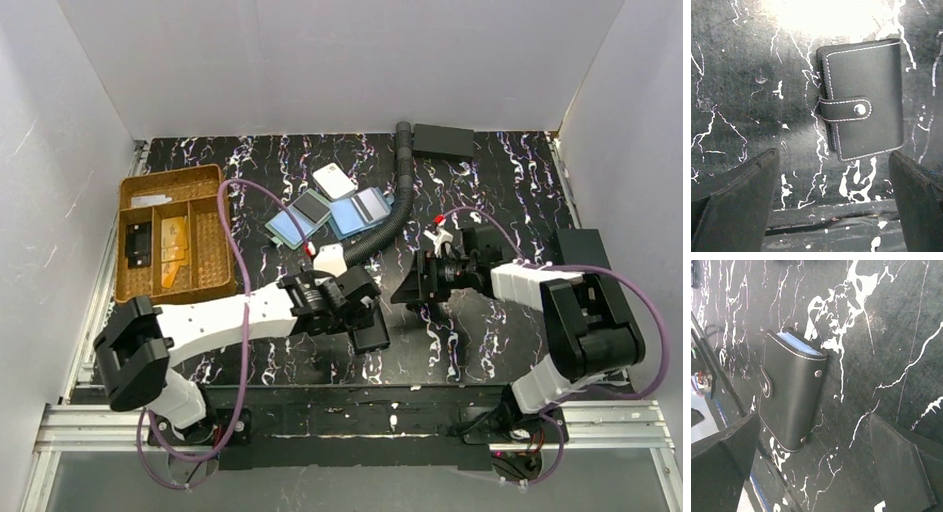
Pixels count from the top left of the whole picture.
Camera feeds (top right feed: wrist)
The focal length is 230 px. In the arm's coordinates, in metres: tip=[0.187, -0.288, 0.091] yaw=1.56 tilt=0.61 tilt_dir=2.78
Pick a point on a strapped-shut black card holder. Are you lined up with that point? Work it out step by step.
Strapped-shut black card holder: at (862, 107)
Spot straight below the gripper: (815, 122)
Error right in the picture ≈ 0.037 m
Error up in the picture ≈ 0.019 m
Picture right, in the arm's axes = (cos(yaw), sin(yaw)) = (cos(1.56), sin(1.56)) = (0.011, 1.000)
Picture up, in the arm's axes = (-sin(yaw), cos(yaw)) = (-1.000, 0.011)
Move = error right × picture right + error up × picture up = 0.037 × (0.011, 1.000) + 0.019 × (-1.000, 0.011) = (-0.019, 0.037) m
Target = tip + move = (0.187, -0.288) + (-0.019, 0.037) = (0.168, -0.251) m
Distance to move = √((-0.019)² + 0.037²) = 0.042 m
Lined up (within 0.02 m)? 0.042 ≥ 0.02, so no
